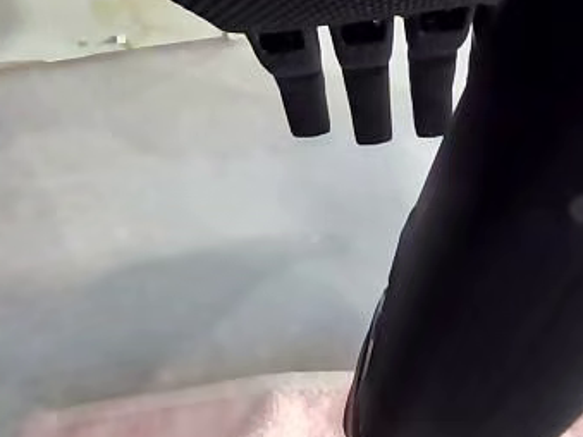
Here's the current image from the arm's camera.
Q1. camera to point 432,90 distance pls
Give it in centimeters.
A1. 14.5

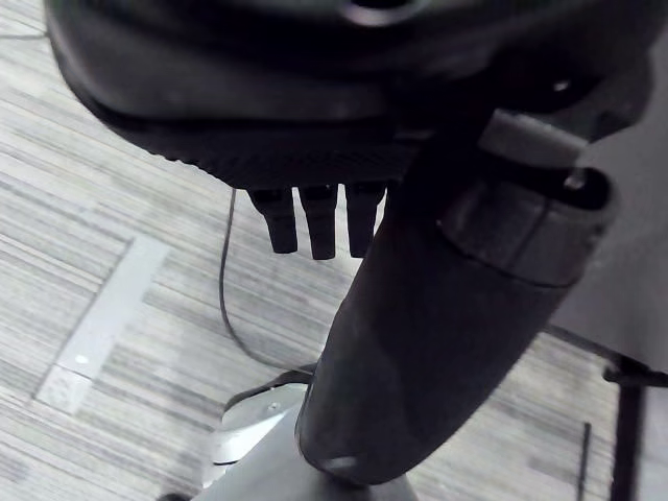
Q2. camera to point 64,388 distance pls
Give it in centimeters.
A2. 48.8

